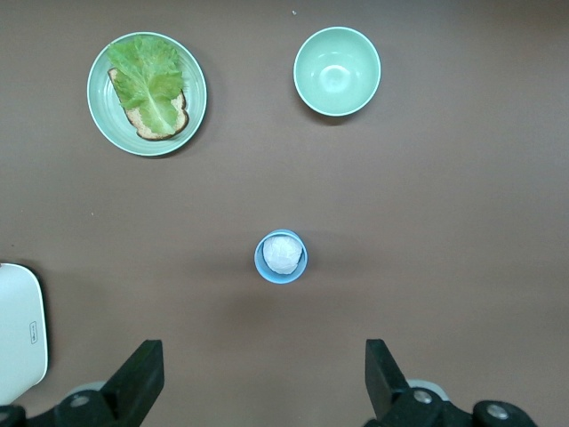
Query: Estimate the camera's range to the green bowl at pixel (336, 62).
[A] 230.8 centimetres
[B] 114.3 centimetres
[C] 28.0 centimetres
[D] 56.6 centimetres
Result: [D]
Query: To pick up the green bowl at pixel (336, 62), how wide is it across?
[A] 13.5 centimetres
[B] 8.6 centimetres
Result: [A]
